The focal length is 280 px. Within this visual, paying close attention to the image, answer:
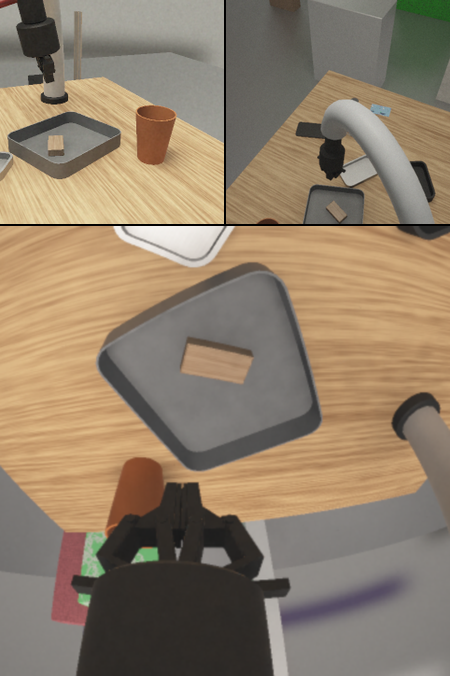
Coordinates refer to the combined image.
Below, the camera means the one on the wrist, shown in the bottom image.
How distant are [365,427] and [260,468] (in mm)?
181

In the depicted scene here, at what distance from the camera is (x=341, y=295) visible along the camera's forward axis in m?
0.24

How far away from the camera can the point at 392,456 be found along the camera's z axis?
18.44 inches

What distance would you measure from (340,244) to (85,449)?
1.319 ft

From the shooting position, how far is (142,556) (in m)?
1.27

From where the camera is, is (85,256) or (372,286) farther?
(372,286)

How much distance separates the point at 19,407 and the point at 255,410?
31.0 centimetres

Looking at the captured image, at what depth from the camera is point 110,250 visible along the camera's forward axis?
0.605 feet

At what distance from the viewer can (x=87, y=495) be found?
1.507 feet

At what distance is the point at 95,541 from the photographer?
1320mm

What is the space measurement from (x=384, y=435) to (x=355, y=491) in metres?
0.17

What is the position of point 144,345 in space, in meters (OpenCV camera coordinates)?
(-0.080, -0.107, 0.261)

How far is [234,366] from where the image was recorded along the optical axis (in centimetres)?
27.4

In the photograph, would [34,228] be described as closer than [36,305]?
Yes

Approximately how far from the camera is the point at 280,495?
0.52 meters

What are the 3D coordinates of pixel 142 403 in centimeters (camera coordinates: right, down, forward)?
(-9.3, -5.3, 30.6)

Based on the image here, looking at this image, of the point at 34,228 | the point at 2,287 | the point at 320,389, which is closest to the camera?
the point at 34,228
